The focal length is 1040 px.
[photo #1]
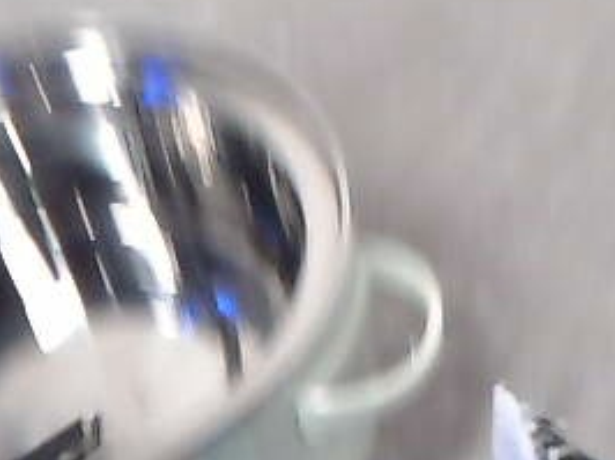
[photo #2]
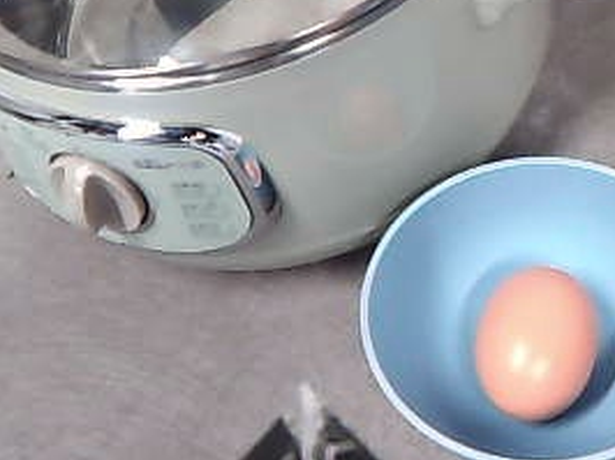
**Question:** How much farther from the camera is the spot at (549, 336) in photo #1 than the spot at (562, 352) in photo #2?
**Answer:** 13.8 centimetres

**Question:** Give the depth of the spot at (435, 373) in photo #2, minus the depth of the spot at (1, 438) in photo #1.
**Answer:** -7.5 centimetres

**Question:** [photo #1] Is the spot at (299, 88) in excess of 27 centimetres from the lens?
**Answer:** yes

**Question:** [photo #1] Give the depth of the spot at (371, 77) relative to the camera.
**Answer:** approx. 65.6 centimetres

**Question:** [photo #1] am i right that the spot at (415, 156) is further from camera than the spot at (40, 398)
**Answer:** yes

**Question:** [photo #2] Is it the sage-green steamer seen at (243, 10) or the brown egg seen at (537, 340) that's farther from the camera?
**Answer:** the sage-green steamer

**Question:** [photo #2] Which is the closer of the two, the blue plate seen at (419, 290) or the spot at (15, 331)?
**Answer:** the blue plate seen at (419, 290)

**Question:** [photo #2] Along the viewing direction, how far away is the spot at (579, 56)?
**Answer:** approx. 48.0 centimetres

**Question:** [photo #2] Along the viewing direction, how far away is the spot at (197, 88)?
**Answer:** approx. 33.7 centimetres

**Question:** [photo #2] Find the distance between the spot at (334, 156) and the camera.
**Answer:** approx. 37.1 centimetres

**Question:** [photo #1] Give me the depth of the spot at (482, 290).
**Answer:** approx. 52.7 centimetres

